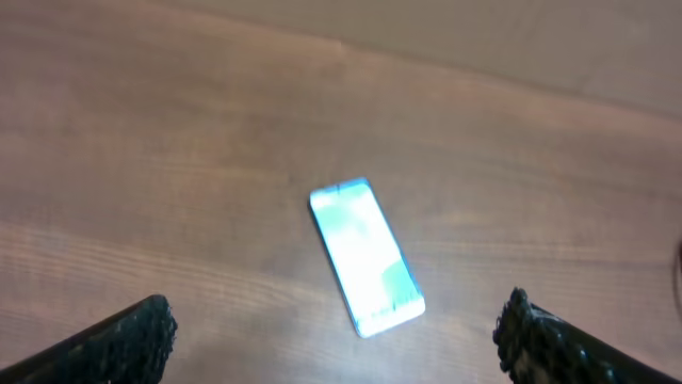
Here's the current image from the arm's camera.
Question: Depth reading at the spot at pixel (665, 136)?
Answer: 52.2 cm.

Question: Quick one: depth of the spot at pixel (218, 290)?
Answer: 34.0 cm.

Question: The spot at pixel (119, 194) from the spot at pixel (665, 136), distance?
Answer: 75.5 cm.

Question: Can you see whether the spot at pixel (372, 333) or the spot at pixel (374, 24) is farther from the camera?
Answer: The spot at pixel (374, 24).

